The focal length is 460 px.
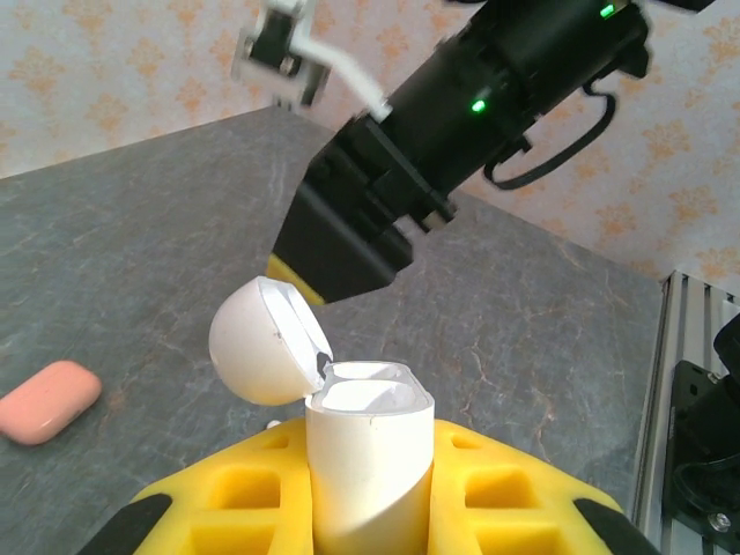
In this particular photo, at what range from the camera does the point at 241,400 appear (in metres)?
0.357

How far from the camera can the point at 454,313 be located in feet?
1.595

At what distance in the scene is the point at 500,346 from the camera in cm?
46.1

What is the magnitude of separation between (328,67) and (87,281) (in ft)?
1.111

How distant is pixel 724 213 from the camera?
59.0cm

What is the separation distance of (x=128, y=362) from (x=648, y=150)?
0.663 m

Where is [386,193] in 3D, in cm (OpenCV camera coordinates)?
(0.9, -3.6, 19.3)

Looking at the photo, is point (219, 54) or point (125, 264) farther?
point (219, 54)

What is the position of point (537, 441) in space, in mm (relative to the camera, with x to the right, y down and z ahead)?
(146, 137, 382)

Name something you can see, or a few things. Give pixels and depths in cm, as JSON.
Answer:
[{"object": "white charging case", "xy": [370, 463], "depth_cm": 6.5}]

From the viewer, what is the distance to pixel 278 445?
0.261 ft

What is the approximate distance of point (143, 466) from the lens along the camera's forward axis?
30.4cm

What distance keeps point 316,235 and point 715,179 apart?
0.616 metres

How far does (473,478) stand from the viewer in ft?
0.227

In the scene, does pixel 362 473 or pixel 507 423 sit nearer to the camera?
pixel 362 473

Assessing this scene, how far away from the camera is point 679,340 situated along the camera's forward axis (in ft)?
1.730

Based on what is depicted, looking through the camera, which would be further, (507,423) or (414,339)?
(414,339)

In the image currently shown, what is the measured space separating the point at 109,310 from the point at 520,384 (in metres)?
0.381
